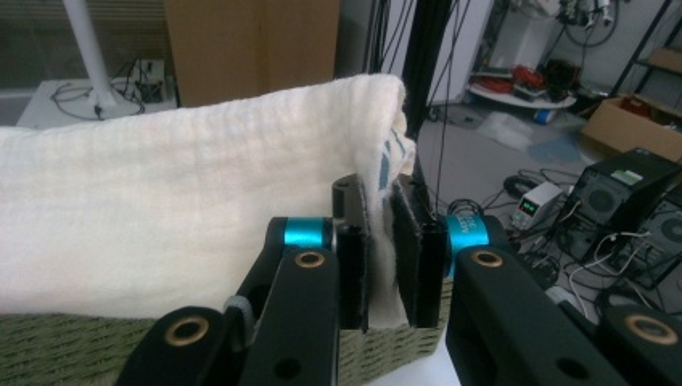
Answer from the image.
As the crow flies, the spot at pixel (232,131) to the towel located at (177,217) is 4.5 cm.
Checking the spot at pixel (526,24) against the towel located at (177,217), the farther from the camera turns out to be the spot at pixel (526,24).
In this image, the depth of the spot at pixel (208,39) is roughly 147.8 cm.
